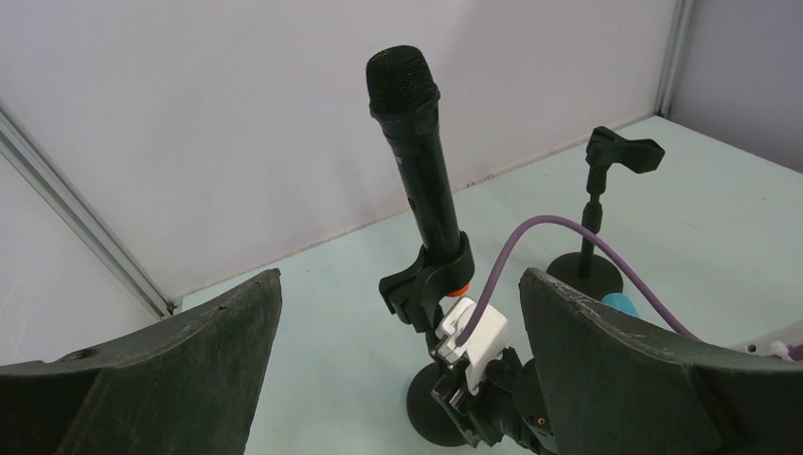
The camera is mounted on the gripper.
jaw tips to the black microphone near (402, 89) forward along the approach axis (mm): 151
